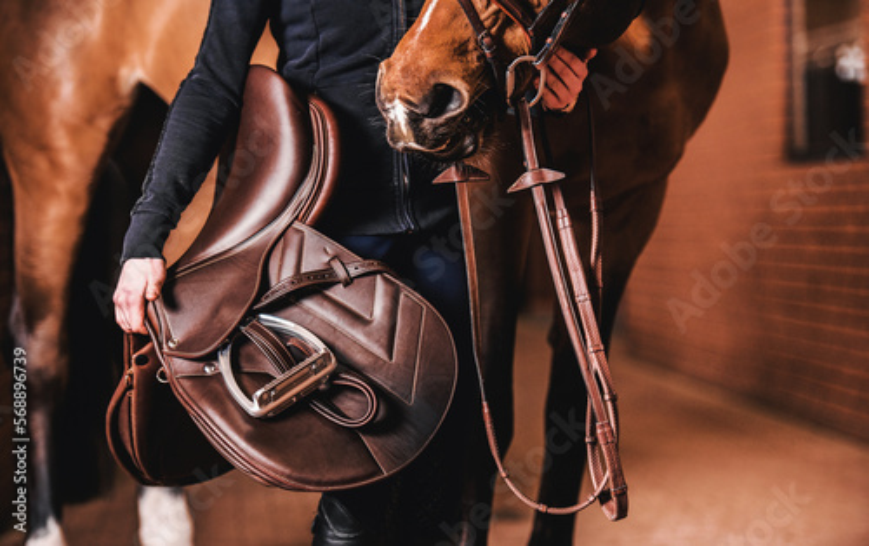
The camera's distance to the hanging leather strap at [574, 324] comes out to 1.030 m.
